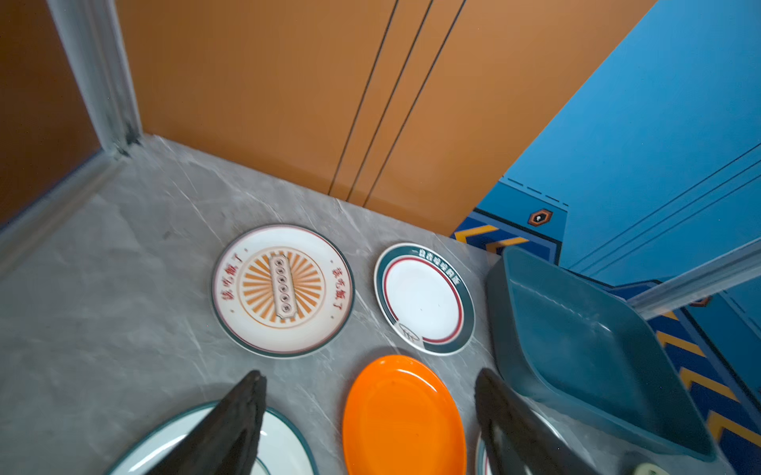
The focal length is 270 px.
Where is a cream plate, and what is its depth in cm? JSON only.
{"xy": [283, 282], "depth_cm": 36.0}
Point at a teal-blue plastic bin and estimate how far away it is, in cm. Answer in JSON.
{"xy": [580, 355], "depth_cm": 49.7}
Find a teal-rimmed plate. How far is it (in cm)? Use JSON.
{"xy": [283, 456], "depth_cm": 25.0}
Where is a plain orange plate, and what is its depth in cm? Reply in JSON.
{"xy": [402, 424], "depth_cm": 31.7}
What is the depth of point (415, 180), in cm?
49.3
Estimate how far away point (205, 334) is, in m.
0.294
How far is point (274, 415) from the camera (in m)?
0.260
